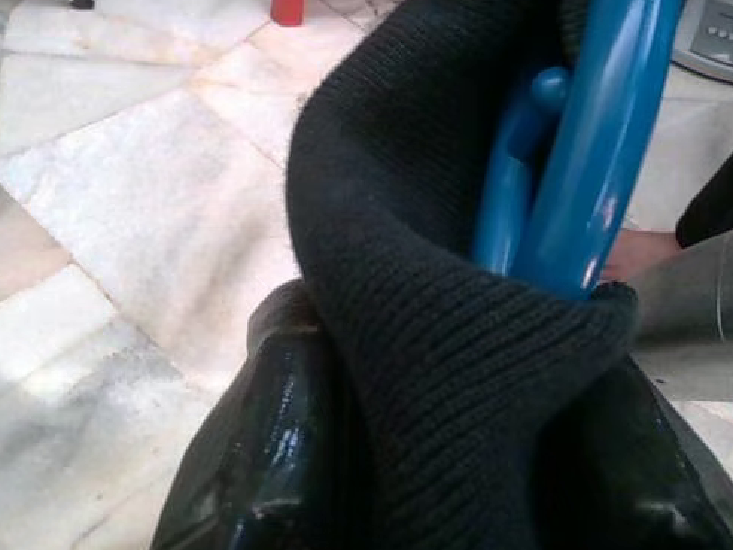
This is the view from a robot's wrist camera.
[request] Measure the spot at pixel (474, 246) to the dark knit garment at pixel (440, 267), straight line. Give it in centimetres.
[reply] 1.9
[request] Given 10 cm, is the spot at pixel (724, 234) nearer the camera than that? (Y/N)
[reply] N
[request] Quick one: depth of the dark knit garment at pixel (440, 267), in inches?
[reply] 2.3
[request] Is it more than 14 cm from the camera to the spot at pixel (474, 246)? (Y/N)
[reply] N
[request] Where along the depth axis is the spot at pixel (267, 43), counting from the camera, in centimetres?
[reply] 105.8
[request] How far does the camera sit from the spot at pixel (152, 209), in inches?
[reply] 35.9
